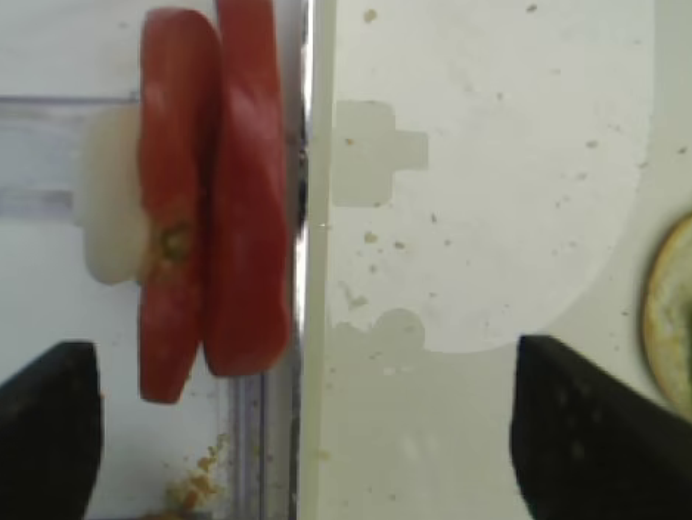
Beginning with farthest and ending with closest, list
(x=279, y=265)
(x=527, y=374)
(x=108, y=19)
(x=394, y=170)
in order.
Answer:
1. (x=394, y=170)
2. (x=108, y=19)
3. (x=279, y=265)
4. (x=527, y=374)

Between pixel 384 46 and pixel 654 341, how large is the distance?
0.12 meters

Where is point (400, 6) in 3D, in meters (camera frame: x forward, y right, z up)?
(0.196, 0.015, 0.069)

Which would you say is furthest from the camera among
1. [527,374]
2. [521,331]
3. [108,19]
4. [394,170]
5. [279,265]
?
[521,331]

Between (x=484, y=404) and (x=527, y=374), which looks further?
(x=484, y=404)

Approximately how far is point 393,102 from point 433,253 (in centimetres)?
4.7

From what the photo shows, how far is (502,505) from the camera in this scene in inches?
9.89

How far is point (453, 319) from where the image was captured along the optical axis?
0.23 metres

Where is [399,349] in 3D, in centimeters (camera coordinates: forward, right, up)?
(22.9, 1.6, -2.8)

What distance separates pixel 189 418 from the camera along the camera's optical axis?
0.23 metres

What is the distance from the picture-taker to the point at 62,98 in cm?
19.5

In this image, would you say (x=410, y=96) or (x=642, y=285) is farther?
(x=642, y=285)

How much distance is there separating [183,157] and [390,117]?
0.254ft

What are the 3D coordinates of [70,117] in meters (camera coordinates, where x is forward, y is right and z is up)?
(0.197, -0.077, 0.040)

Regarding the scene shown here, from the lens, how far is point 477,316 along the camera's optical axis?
0.23m

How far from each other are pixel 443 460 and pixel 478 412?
0.79 inches

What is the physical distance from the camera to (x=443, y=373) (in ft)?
0.77

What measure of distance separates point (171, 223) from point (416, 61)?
0.09 metres

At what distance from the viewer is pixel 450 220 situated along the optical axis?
21.8 centimetres

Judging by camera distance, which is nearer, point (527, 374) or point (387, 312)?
point (527, 374)

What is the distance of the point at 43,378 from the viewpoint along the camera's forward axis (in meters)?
0.10

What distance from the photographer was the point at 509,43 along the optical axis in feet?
0.67
